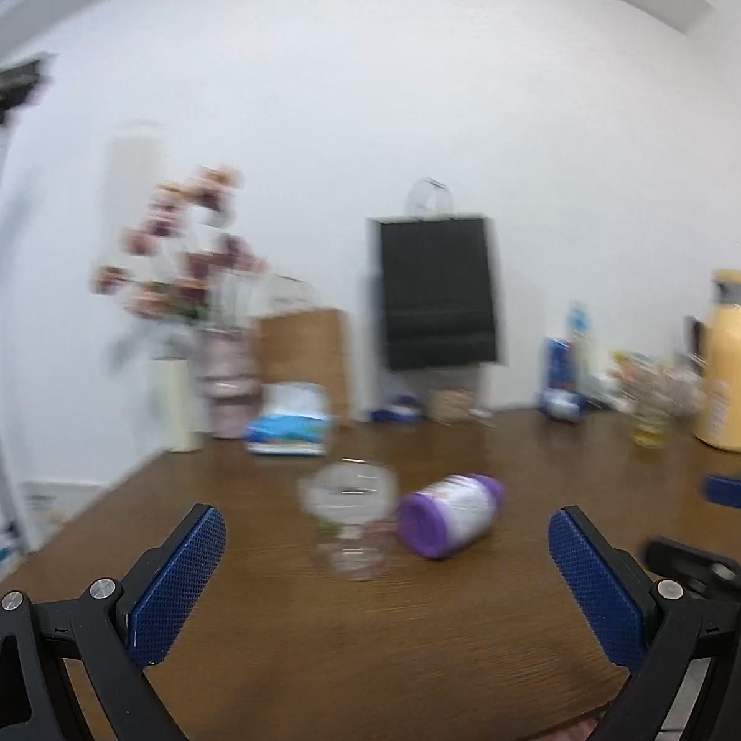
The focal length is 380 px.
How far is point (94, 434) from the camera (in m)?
0.85
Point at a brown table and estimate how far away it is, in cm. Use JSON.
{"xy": [389, 652], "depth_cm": 22.2}
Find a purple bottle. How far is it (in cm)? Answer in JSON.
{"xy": [450, 512], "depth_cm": 31.9}
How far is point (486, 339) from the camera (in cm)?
77.1
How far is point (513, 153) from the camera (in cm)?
82.6
